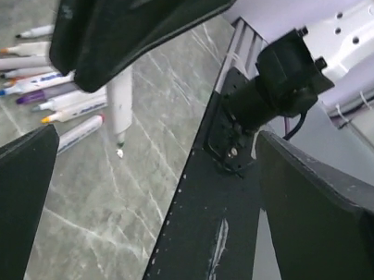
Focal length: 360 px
1. In the left-right direction, how far is the white pen at pixel column 122, row 105 from the fingers? Use millimeters. A rough figure will do. Reply in plain English.
Estimate: 18 mm to the left.
2. Could you estimate how far the white pen at pixel column 122, row 105 is from the camera? Use millimeters. A rough figure will do. Reply in plain English.
Maybe 182 mm.
